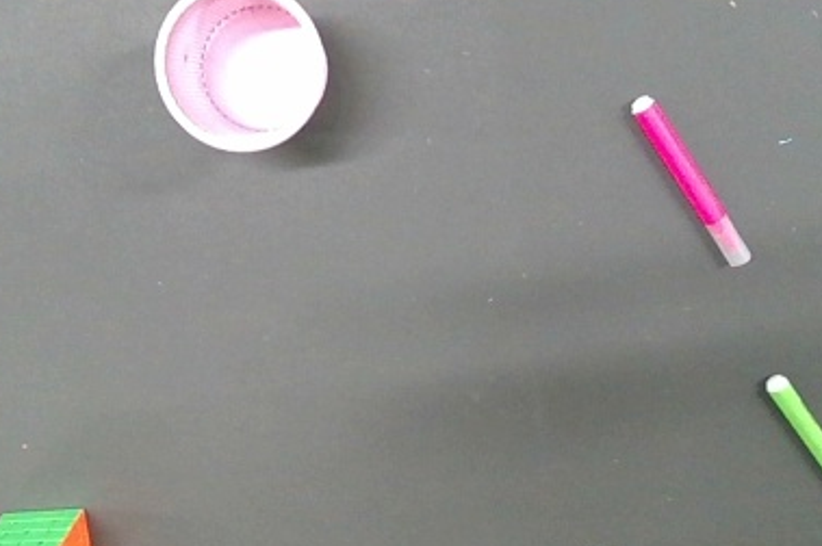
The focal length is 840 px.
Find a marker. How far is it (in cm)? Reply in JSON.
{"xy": [679, 161], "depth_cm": 54.5}
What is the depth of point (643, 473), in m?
0.608
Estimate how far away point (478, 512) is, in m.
0.614
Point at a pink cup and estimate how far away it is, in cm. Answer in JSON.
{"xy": [237, 57], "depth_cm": 52.8}
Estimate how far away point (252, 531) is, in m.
0.615
